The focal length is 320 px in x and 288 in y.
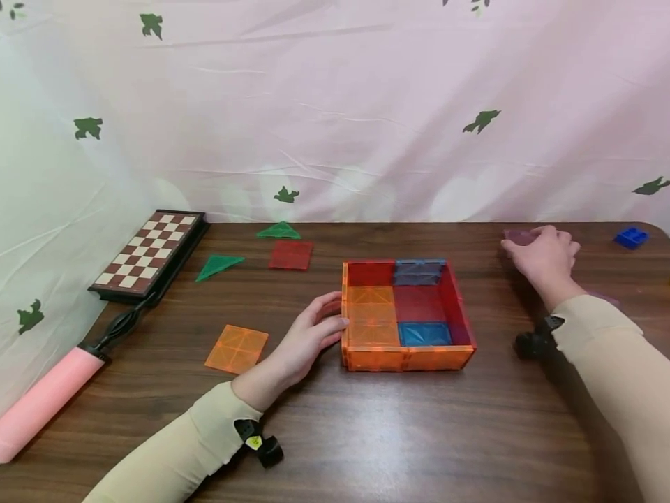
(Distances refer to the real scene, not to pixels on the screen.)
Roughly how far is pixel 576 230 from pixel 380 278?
395mm

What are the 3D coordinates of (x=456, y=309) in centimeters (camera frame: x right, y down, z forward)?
(16.9, 9.0, 45.9)

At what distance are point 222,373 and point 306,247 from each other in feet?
0.95

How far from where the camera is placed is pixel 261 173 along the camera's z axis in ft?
1.90

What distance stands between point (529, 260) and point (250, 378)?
430 millimetres

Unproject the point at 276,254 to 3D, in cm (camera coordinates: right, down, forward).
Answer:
(-11.5, 0.7, 62.3)

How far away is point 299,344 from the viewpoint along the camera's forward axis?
0.39m

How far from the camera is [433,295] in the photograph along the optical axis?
1.801 feet

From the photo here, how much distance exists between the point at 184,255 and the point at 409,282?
432mm

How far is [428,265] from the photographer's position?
1.673 feet

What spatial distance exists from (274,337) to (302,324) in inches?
4.24

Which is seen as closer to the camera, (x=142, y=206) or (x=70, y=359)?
(x=70, y=359)

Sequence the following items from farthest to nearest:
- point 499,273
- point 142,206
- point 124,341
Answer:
point 142,206, point 499,273, point 124,341

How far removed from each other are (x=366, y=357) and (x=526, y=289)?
307 millimetres

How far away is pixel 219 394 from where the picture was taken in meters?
0.37

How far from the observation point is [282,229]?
66.9 cm

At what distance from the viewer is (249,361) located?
47.1cm

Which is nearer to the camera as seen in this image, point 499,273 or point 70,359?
point 70,359

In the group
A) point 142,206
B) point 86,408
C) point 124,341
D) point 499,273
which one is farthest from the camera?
point 142,206

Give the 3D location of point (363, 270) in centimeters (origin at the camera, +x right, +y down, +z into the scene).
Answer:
(4.6, 3.4, 52.1)

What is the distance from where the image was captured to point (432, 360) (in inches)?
16.43

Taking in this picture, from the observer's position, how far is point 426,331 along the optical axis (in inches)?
19.58

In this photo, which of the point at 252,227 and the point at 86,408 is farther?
the point at 252,227
